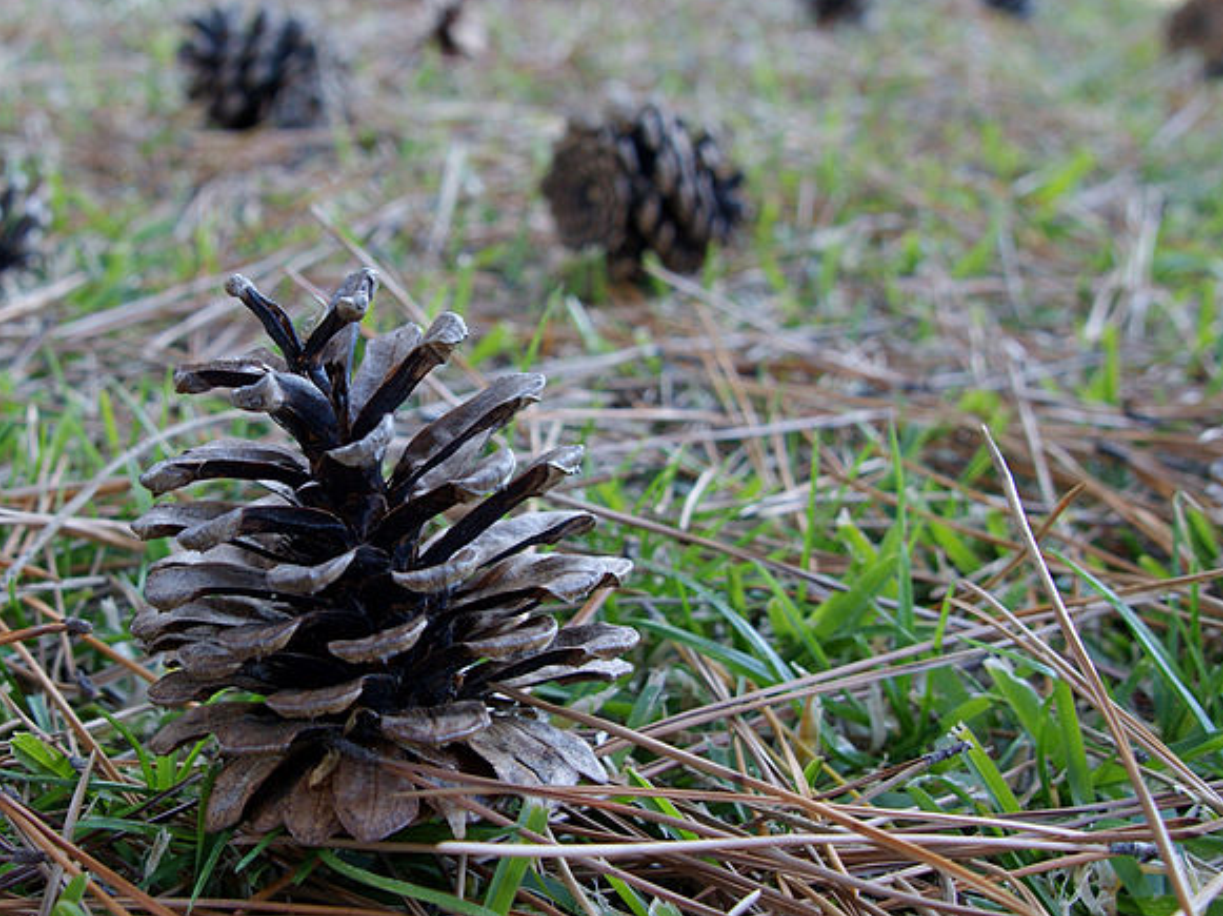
<question>How far off is the pine cone @ (367, 592) from the point at (312, 401)? Use millimetres. Number only.</question>
<answer>24</answer>
<question>What is the distance between the camera and the pine cone @ (367, 592)? Use millimetres. Number only.</question>
<answer>185</answer>
<question>What's the distance from my viewpoint to the point at (314, 860)? Use millimetres. Number only.</question>
<answer>186</answer>
<question>For this image, determine the depth of the point at (369, 462). Use millimetres. Number only.</question>
<answer>177</answer>
<question>How far does the camera sit from the point at (312, 401)? Use millimetres. Number only.</question>
<answer>177</answer>
